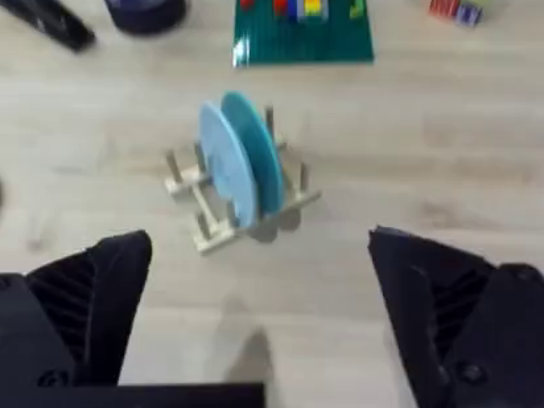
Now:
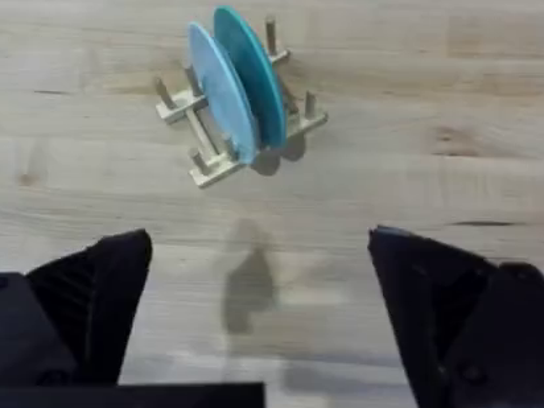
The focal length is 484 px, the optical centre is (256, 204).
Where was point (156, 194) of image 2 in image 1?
[159, 261]
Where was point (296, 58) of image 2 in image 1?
[291, 147]
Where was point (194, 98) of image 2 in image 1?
[200, 175]
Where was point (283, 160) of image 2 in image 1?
[280, 231]
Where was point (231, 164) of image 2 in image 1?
[232, 230]
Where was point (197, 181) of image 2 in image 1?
[199, 246]
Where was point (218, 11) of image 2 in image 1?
[227, 95]
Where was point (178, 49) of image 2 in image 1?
[188, 138]
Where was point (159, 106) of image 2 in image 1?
[167, 181]
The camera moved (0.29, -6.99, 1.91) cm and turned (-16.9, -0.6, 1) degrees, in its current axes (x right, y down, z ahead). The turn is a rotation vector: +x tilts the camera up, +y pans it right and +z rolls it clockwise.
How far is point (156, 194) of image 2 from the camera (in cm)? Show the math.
In image 1: (159, 261)
Lens distortion: small
Corrected for the turn = (159, 261) rotated by (16.9, 0.6, -1) degrees = (163, 119)
Shift in y = 119 − 194 = -75 px
Pixels from centre = 119 − 204 = -85 px
Depth = (focal length × move down − pixels from centre × move ahead) / shift = (484 × (-6.99) − (-85) × 1.91) / (-75) = (-3383.16 − (-162.35)) / (-75) = -3220.81 / (-75) = 42.9 cm
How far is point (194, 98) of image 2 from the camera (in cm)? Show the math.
In image 1: (200, 175)
Lens distortion: small
Corrected for the turn = (200, 175) rotated by (16.9, 0.6, -1) degrees = (200, 26)
Shift in y = 26 − 98 = -72 px
Pixels from centre = 26 − 204 = -178 px
Depth = (focal length × move down − pixels from centre × move ahead) / shift = (484 × (-6.99) − (-178) × 1.91) / (-72) = (-3383.16 − (-339.98)) / (-72) = -3043.18 / (-72) = 42.3 cm
